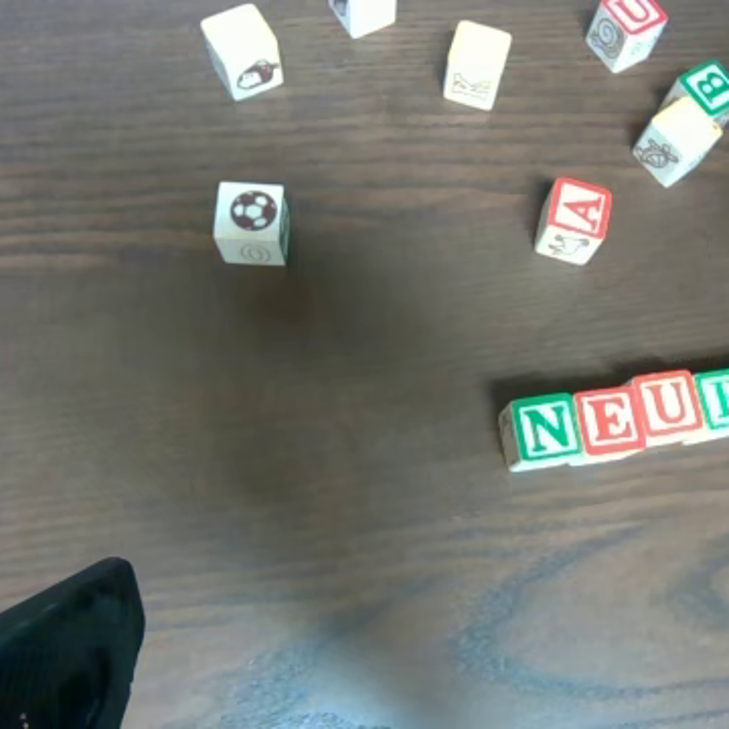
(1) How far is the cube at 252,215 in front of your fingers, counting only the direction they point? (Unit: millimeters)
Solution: 237
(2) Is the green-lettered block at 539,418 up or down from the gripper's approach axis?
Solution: down
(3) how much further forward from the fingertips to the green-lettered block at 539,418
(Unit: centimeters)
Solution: 18.6
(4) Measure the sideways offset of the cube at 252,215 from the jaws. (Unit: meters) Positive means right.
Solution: -0.094
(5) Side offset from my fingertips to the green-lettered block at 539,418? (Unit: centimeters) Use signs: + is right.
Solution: +3.9
